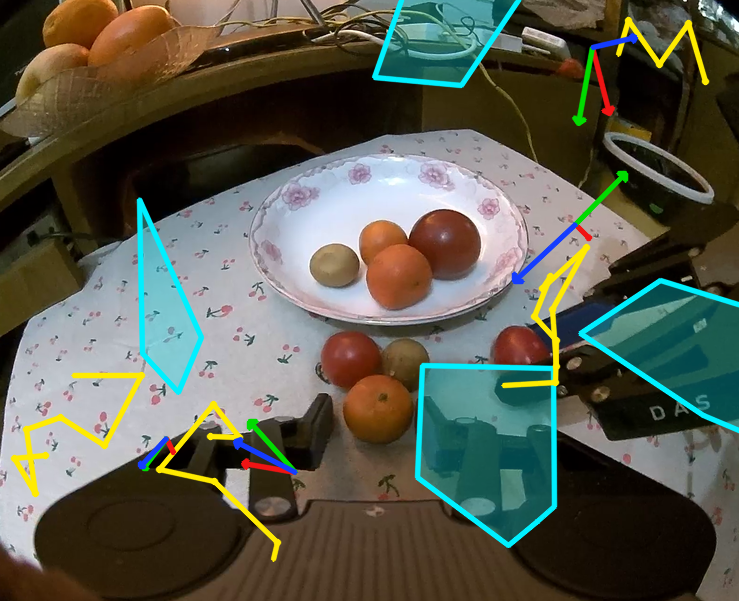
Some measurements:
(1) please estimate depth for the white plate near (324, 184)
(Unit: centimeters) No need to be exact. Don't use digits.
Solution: Twenty-seven centimetres.
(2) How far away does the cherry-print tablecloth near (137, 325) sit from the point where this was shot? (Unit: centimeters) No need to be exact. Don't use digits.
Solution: Twenty centimetres.
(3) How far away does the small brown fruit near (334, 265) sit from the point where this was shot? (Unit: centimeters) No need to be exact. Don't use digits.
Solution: Twenty centimetres.
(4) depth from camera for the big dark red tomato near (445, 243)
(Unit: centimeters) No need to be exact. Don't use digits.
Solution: Nineteen centimetres.
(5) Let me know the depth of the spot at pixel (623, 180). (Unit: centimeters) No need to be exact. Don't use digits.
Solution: Forty-six centimetres.
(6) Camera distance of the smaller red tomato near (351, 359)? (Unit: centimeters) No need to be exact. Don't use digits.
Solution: Sixteen centimetres.
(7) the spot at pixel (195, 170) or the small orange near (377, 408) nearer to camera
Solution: The small orange near (377, 408).
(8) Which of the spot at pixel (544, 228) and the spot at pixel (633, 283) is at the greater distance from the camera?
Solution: The spot at pixel (544, 228).
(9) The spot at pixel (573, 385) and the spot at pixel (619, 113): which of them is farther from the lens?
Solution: The spot at pixel (619, 113).
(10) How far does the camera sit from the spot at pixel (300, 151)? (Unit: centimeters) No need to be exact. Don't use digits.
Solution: Thirty-six centimetres.
